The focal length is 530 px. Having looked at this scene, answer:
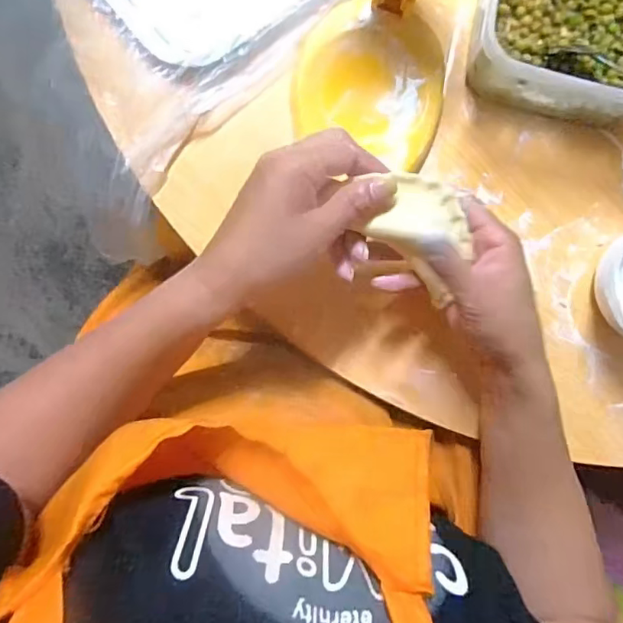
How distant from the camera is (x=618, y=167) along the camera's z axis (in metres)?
0.428

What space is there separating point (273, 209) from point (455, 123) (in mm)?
211

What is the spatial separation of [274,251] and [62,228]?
0.985 metres

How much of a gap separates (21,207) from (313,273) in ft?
3.059

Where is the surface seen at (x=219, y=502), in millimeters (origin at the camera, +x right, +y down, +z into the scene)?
(-43, 91, 277)

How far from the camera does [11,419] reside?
13.28 inches

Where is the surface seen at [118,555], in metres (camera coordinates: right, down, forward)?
(-0.076, 0.097, 0.238)

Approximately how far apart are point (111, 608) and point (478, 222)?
274 mm

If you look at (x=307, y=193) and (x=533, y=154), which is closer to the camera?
(x=307, y=193)

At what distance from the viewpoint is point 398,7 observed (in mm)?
391

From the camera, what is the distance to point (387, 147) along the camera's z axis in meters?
0.409

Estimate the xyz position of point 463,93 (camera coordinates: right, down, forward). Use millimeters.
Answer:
(128, -182, 418)

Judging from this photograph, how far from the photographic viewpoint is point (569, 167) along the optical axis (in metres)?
0.428

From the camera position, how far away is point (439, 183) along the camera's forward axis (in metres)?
0.329

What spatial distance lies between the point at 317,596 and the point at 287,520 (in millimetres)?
42

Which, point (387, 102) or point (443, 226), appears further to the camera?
point (387, 102)

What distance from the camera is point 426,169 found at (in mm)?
422

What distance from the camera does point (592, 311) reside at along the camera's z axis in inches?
16.63

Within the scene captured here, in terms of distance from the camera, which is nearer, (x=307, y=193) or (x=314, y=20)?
(x=307, y=193)

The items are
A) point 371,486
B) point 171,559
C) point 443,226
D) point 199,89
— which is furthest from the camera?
point 199,89

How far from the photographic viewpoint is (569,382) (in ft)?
1.406

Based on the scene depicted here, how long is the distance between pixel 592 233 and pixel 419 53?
20.9cm

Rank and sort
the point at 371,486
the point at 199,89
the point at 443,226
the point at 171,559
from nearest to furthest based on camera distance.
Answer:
the point at 171,559 < the point at 371,486 < the point at 443,226 < the point at 199,89
